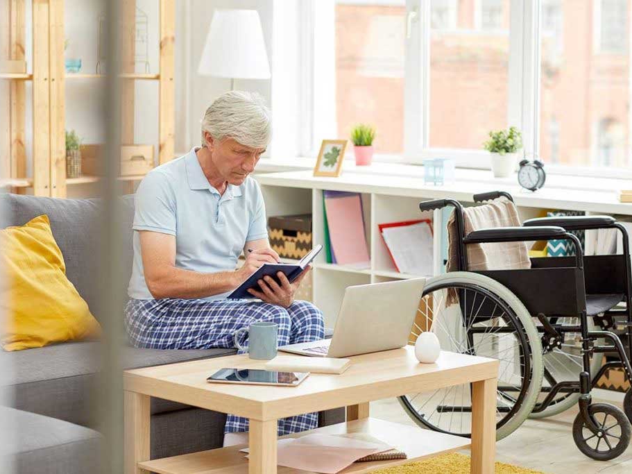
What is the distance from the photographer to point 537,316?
15.8 ft

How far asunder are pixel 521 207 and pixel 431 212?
2.26ft

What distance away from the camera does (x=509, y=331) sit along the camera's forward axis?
15.9ft

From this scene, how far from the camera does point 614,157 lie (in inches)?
274

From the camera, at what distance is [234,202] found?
15.6ft

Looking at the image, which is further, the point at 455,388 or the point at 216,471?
the point at 455,388

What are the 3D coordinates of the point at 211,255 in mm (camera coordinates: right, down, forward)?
(-282, 49, 4654)

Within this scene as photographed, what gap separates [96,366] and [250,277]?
361 cm

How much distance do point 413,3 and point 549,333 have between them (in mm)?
3101

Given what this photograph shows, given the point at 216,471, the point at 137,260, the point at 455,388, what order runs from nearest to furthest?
the point at 216,471 → the point at 137,260 → the point at 455,388

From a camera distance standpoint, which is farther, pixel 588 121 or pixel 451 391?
pixel 588 121

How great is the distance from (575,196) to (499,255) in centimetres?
65

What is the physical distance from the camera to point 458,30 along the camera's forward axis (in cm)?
755

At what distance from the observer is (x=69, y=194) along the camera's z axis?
26.0 ft

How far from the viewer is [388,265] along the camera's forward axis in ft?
22.1

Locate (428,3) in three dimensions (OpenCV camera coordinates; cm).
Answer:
(50, -103, 761)

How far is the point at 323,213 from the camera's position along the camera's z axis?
6965 mm

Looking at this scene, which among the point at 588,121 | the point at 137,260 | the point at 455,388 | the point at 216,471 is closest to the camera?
the point at 216,471

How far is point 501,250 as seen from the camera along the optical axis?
209 inches

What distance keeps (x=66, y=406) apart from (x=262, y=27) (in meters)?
4.83

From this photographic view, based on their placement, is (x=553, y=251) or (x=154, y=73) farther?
(x=154, y=73)

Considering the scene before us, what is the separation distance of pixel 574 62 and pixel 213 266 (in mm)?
3060

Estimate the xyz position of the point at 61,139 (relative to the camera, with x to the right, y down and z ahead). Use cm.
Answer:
(-108, -41, 726)
